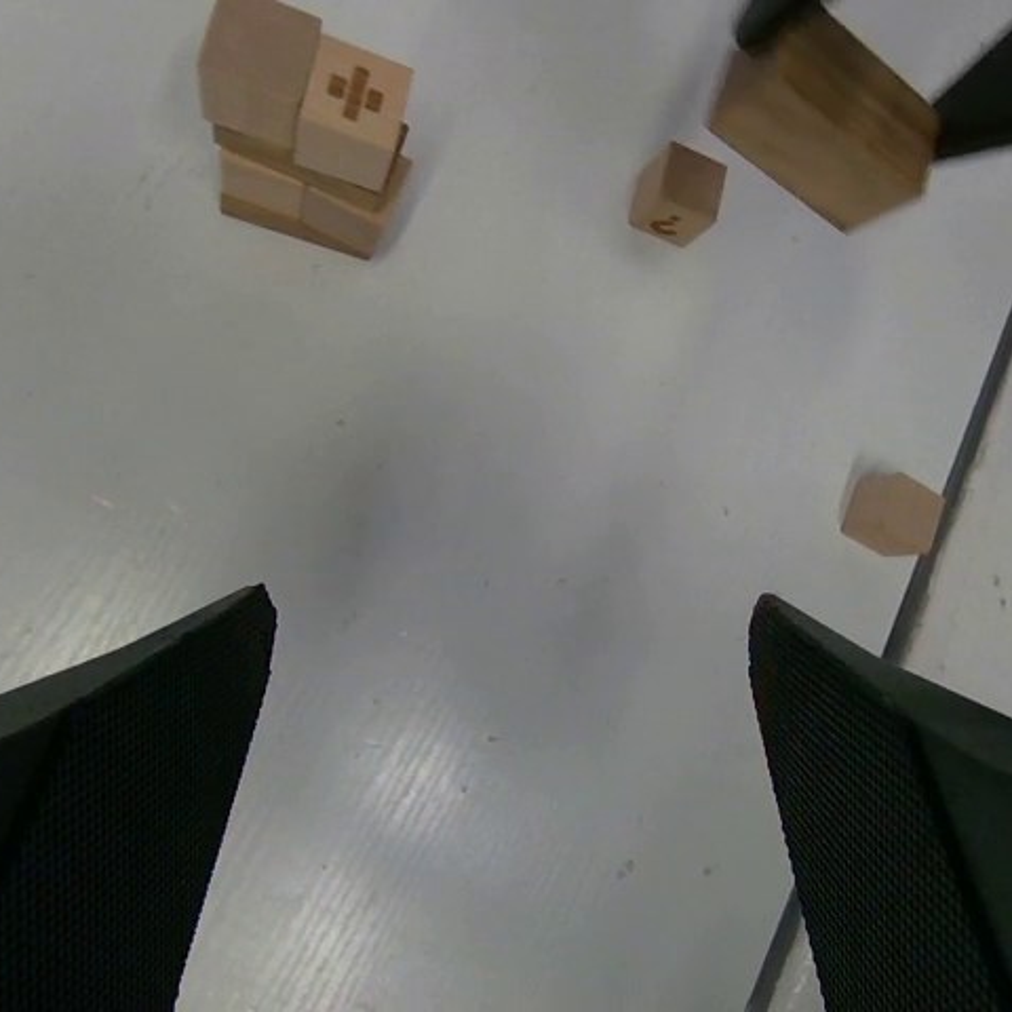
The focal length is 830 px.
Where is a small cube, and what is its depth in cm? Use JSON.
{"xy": [894, 511], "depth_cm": 38.9}
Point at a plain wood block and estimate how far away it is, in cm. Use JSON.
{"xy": [816, 110], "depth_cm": 21.1}
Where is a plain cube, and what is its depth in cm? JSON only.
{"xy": [258, 51], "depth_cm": 24.0}
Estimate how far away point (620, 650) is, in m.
0.362
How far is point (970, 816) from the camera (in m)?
0.072
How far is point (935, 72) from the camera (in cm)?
45.7
